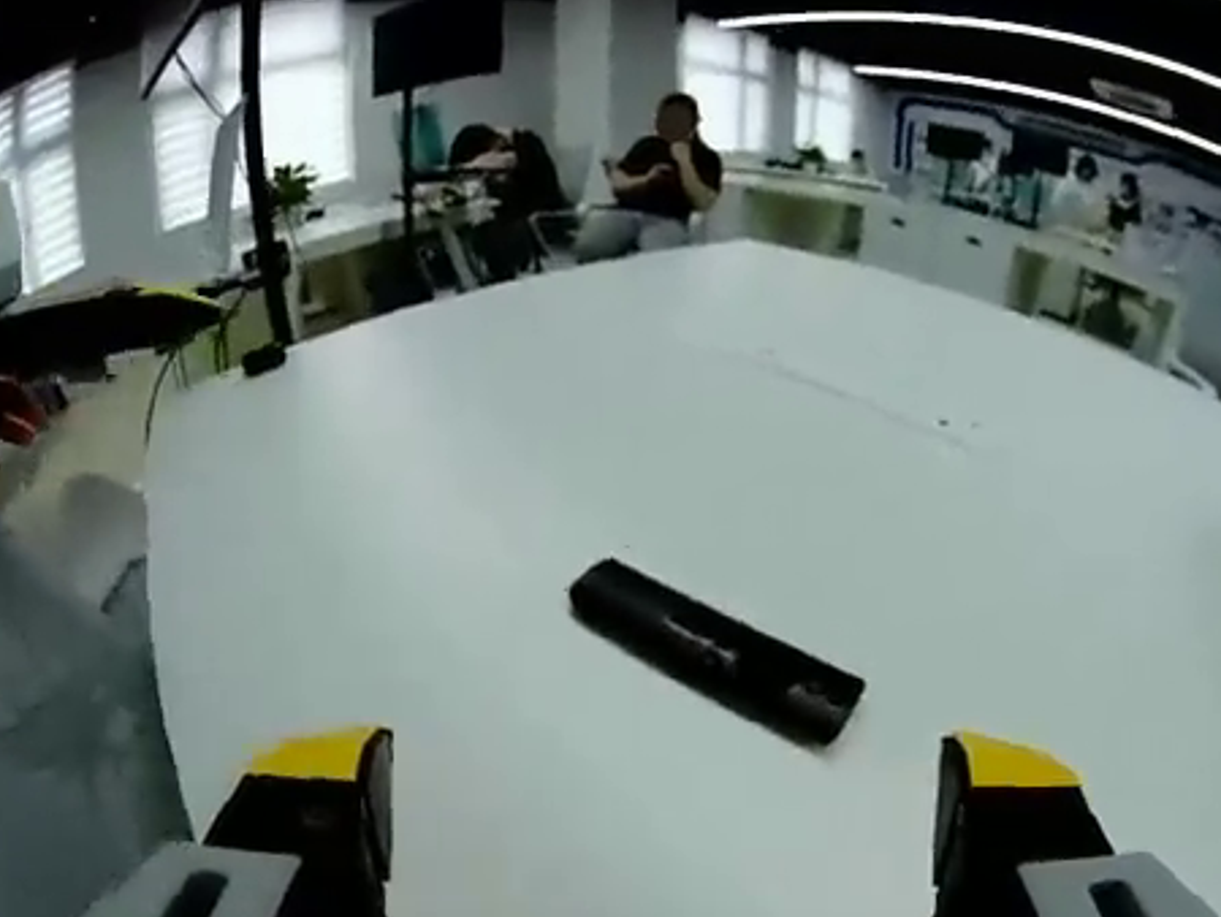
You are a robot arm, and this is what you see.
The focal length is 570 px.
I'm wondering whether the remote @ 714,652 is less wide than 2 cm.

No

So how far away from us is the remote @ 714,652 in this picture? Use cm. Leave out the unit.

25.0

